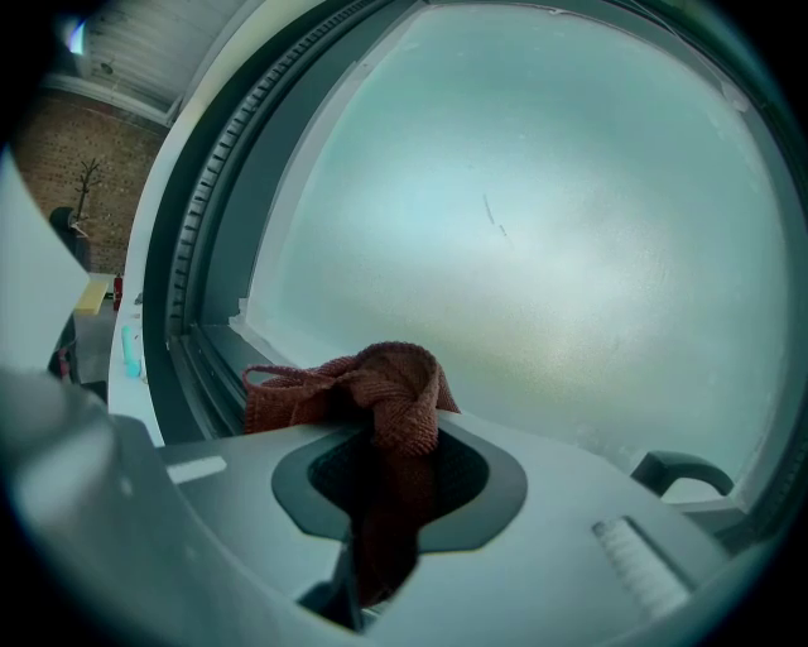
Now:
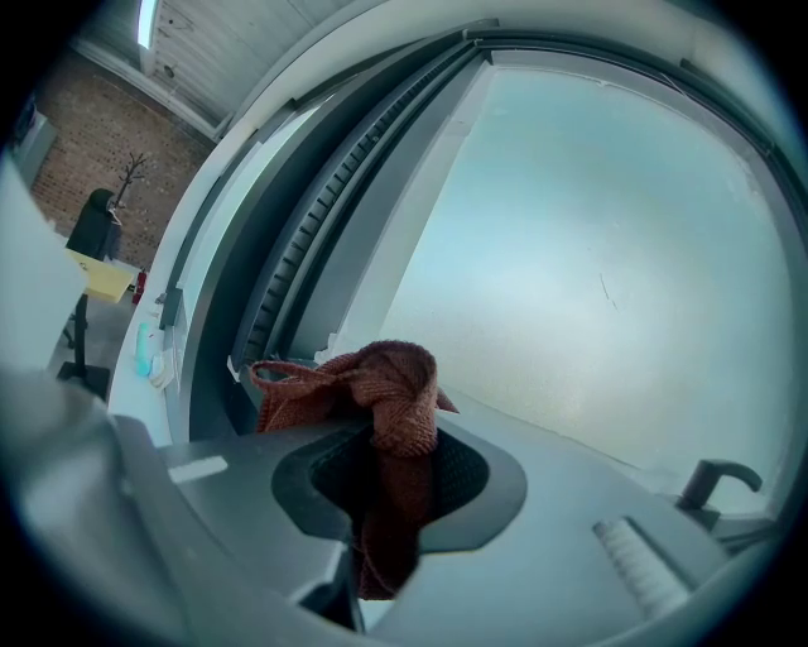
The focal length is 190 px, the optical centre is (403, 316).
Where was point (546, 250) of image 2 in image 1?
[420, 171]
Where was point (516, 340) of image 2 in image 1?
[378, 278]
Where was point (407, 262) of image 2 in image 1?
[293, 214]
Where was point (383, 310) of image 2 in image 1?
[275, 265]
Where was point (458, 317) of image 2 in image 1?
[327, 261]
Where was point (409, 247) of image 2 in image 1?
[296, 198]
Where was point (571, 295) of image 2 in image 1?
[446, 217]
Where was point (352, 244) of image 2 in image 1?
[243, 208]
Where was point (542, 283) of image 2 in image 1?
[410, 209]
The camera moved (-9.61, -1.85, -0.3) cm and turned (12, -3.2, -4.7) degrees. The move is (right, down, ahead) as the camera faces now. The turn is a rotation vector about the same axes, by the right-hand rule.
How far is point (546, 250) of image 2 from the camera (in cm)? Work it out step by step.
Same point in image 1: (420, 171)
Lens distortion: too large to triangulate
Depth ≈ 13.8 cm
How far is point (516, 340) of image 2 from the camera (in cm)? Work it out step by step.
Same point in image 1: (378, 278)
Lens distortion: too large to triangulate
Depth ≈ 13.4 cm
